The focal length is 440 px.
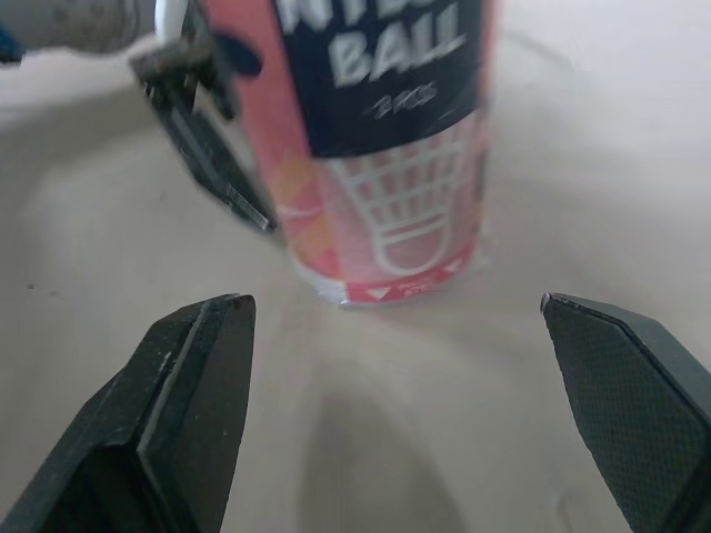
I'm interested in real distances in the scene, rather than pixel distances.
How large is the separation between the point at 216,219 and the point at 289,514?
0.104 metres

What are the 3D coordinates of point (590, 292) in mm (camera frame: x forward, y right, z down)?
(118, 64, 7)

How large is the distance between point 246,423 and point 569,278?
0.095 m

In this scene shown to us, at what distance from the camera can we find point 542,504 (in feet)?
0.277

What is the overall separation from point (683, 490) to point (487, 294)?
0.218ft

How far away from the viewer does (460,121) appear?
0.094 m

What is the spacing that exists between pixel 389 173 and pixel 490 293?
0.158ft

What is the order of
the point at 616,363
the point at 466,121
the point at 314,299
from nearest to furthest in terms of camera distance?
the point at 616,363
the point at 466,121
the point at 314,299

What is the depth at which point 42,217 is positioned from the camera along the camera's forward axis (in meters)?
0.172

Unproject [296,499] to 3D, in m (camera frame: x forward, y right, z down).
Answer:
(0.092, -0.013, 0.050)

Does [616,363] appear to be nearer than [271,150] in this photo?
Yes

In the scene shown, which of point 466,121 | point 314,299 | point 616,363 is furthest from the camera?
point 314,299

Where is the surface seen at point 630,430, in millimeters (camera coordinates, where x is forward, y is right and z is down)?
(70, 45, 27)

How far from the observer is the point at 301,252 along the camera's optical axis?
0.126 meters

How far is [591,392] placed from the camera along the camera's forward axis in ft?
0.267

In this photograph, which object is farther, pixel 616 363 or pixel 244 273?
pixel 244 273

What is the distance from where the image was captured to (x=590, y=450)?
0.084 metres

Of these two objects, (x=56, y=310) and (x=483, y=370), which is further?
(x=56, y=310)

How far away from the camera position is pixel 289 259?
0.142 m

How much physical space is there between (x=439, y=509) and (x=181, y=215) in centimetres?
13.0

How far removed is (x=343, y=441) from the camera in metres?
0.100

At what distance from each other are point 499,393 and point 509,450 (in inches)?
0.52

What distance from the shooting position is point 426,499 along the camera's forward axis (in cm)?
9.0
